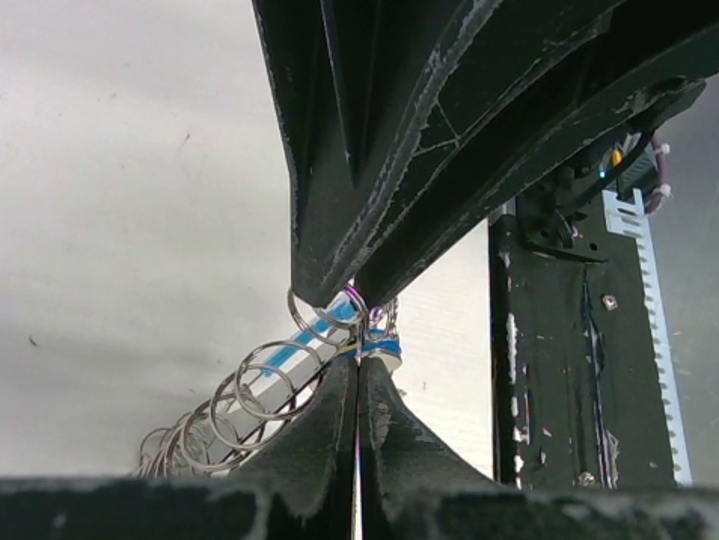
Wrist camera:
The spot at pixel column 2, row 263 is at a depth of 29 cm.
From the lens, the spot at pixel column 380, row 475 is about 8 cm away.
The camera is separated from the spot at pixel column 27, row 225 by 31 cm.
